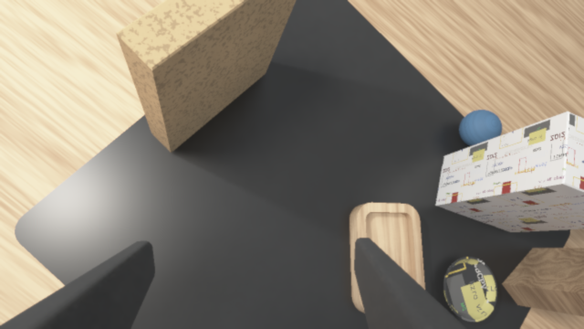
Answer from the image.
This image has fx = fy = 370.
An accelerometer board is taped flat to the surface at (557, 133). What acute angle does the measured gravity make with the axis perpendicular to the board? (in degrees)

90°.

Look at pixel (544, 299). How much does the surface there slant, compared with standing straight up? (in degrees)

0°.

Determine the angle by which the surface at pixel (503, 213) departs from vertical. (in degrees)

0°.

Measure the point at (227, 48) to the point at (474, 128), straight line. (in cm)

24cm.

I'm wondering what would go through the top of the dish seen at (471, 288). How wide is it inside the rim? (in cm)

5cm.

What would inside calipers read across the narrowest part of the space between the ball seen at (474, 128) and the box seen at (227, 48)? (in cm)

19cm.

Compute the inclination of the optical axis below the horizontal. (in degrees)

71°.

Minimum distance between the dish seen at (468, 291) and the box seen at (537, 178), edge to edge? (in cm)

4cm.

